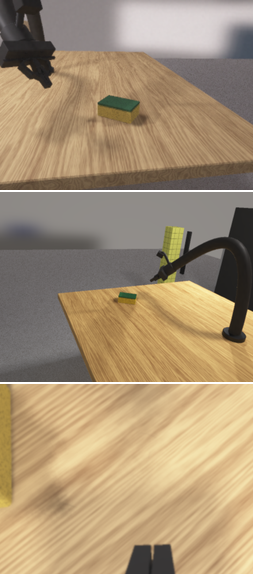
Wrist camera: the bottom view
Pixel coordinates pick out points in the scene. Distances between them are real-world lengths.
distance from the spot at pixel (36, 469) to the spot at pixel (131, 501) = 7 cm.
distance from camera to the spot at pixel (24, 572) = 23 cm.
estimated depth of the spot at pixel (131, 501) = 25 cm.
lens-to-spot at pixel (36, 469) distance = 26 cm.
